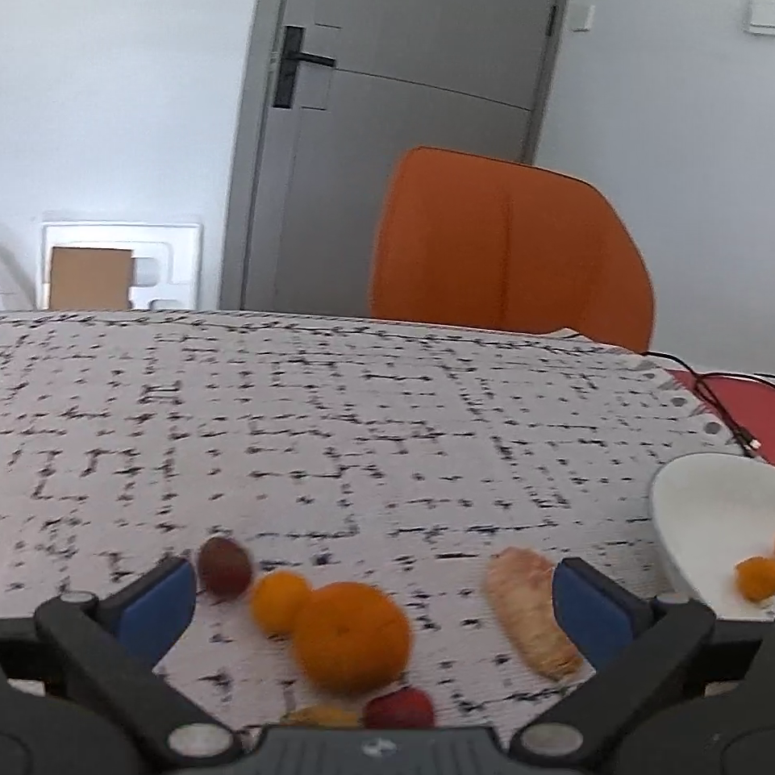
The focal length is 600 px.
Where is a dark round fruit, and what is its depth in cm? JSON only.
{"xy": [223, 566], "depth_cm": 22.8}
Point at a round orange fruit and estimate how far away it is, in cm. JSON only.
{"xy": [349, 631], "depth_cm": 19.4}
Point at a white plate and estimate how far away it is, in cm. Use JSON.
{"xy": [721, 511], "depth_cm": 32.4}
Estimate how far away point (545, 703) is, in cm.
21.3
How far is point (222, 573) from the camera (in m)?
0.228
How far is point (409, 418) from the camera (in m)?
0.387
